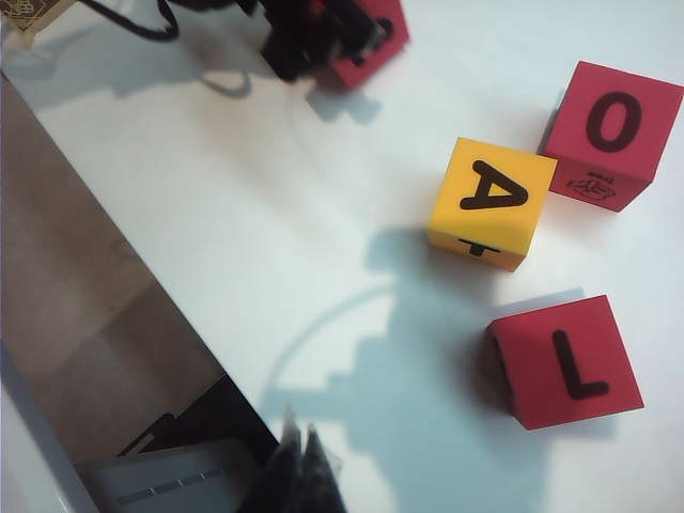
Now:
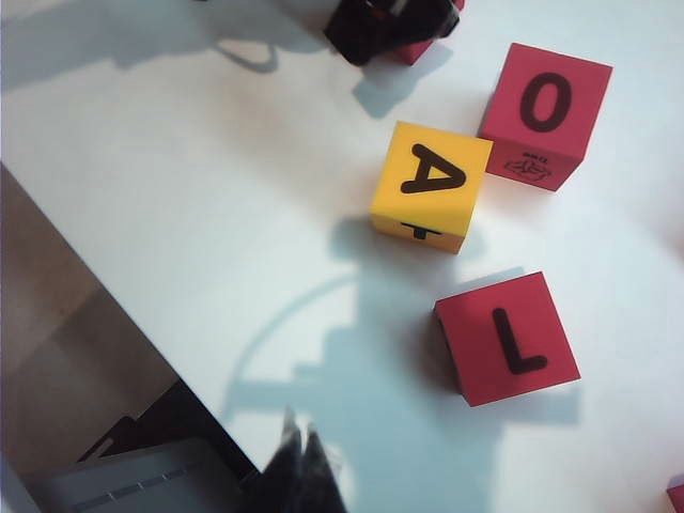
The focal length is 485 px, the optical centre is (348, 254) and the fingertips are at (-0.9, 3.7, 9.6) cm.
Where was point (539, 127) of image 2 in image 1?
[606, 147]
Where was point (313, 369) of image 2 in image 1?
[349, 379]
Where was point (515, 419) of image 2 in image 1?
[569, 443]
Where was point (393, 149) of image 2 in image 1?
[453, 165]
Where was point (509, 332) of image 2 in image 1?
[569, 356]
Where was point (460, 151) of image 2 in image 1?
[522, 168]
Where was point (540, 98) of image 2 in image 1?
[608, 117]
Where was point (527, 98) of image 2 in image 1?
[594, 117]
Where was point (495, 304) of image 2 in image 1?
[555, 326]
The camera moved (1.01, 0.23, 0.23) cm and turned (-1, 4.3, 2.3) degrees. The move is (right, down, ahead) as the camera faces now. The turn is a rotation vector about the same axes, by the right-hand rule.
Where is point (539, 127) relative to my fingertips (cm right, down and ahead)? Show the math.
In image 1: (606, 147)
Lens distortion: small
Without the rotation = (606, 147) rotated by (1, -4.3, -2.3) degrees = (558, 133)
Disparity in x = 558 - 539 = 19 px
Pixels from centre = 558 - 348 = 210 px
Depth = (focal length * move right - pixels from centre * move ahead) / disparity = (485 * 1.01 - 210 * 0.23) / 19 = (489.85 - 48.3) / 19 = 441.55 / 19 = 23.2 cm
Right of the camera = (x - centre x) * depth / focal length = (539 - 348) * 23.2 / 485 = 9.1 cm
Down from the camera = (y - centre y) * depth / focal length = (127 - 254) * 23.2 / 485 = -6.1 cm
Offset = (right, down, depth) - fingertips = (9.1, -6.1, 23.2) - (-0.9, 3.7, 9.6) = (10.0, -9.8, 13.6) cm
Is that point where the fingertips would close? no
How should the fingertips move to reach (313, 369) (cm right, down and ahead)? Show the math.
In image 1: (349, 379)
Lens distortion: small
Without the rotation = (349, 379) rotated by (1, -4.3, -2.3) degrees = (317, 371)
Disparity in x = 317 - 313 = 4 px, too small to triangulate
Depth: about 28.4 cm
Right of the camera = (x - centre x) * depth / focal length = (313 - 348) * 28.4 / 485 = -2.0 cm
Down from the camera = (y - centre y) * depth / focal length = (369 - 254) * 28.4 / 485 = 6.7 cm
Offset = (right, down, depth) - fingertips = (-2.0, 6.7, 28.4) - (-0.9, 3.7, 9.6) = (-1.1, 3.0, 18.8) cm
Is that point where the fingertips would close? no
